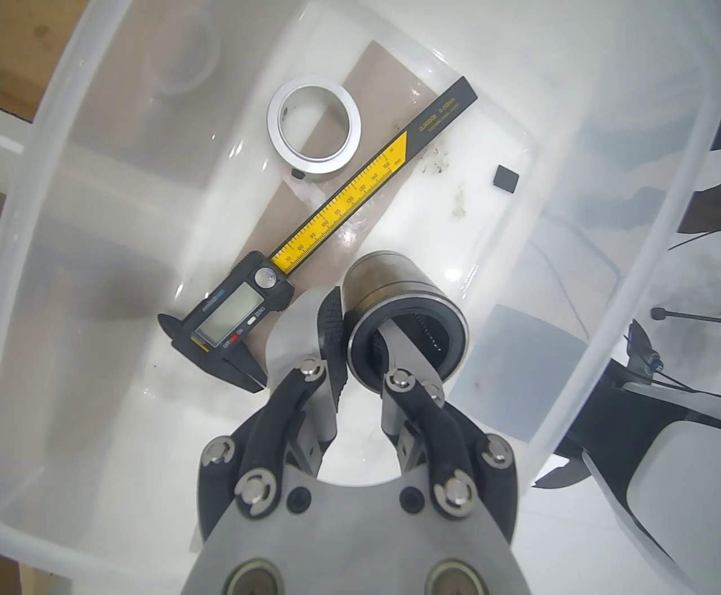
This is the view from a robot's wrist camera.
> Of the two, pixel x=433, y=305 and pixel x=592, y=59, which one is farther back?
pixel x=592, y=59
> I need to know which of the small black square @ x=506, y=180 and pixel x=229, y=326 is farther from the camera.
the small black square @ x=506, y=180
> Can you tell if pixel x=615, y=327 is closer to the camera than pixel x=294, y=97? (Y/N)
Y
> Of pixel x=277, y=463 and pixel x=155, y=218, which one is farther from the camera?
pixel x=155, y=218
